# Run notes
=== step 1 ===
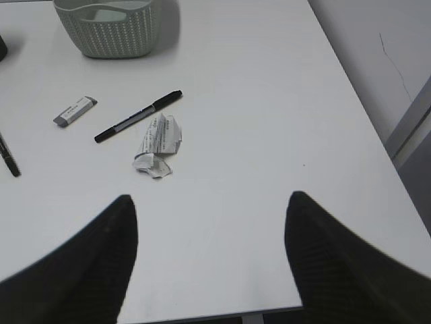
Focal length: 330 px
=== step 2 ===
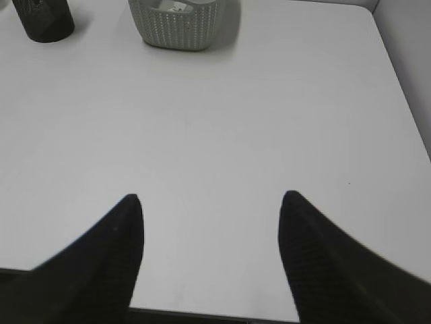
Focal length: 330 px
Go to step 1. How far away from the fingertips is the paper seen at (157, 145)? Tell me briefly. approx 286 mm
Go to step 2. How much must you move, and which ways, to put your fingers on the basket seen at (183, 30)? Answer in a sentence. It's 39 mm left, 29 mm up and 438 mm forward.
